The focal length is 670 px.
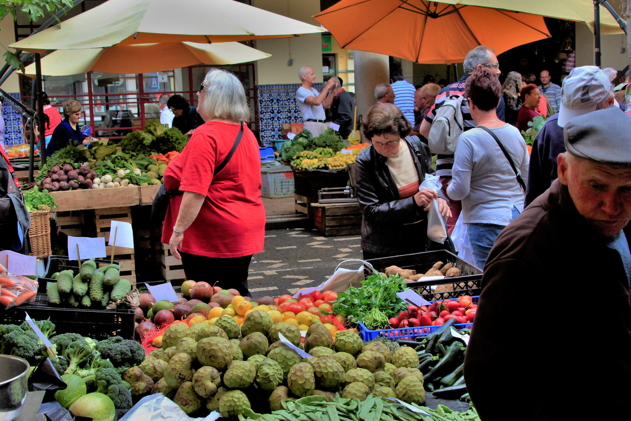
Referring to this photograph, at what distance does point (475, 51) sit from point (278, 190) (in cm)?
759

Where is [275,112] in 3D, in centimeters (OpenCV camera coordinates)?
(-90, -223, 1527)

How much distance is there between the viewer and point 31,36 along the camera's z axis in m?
6.79

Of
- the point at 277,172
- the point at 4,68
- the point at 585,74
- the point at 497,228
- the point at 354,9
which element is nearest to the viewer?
the point at 585,74

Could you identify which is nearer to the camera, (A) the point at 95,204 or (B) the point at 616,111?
(B) the point at 616,111

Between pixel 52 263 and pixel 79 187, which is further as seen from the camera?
pixel 79 187

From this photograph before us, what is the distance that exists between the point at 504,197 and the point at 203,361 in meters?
2.51

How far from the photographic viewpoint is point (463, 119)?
576 cm

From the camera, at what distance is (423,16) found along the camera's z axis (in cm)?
842

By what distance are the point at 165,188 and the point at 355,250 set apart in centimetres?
418

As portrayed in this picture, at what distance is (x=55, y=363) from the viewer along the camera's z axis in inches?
113

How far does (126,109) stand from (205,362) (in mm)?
12721

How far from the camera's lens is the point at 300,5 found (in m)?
15.0

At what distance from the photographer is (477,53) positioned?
5.59m

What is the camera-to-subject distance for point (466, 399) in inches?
118

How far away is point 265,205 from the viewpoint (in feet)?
39.3

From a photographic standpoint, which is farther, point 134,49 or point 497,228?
point 134,49

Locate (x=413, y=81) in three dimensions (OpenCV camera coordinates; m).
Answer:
(2.70, -3.55, 18.57)

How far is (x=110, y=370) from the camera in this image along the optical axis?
2.96 metres

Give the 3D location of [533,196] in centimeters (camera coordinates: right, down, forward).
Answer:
(129, -8, 395)

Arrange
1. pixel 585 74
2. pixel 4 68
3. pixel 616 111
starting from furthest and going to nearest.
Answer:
pixel 4 68, pixel 585 74, pixel 616 111

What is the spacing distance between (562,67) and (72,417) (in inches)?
676

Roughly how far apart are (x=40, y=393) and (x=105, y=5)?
5.68 meters
